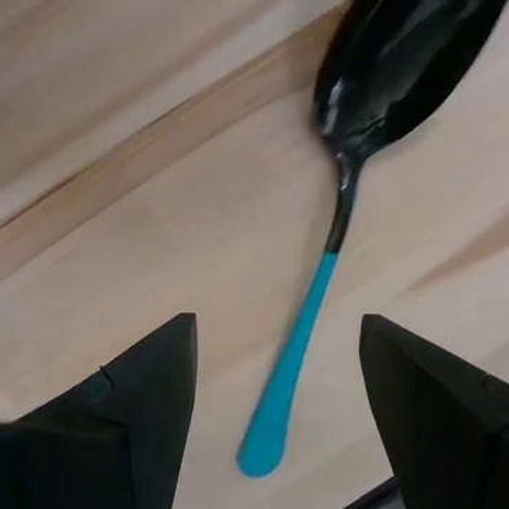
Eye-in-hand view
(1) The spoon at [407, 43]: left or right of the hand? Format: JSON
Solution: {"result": "right"}
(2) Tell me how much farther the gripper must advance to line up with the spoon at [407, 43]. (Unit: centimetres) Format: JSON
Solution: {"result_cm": 3.0}
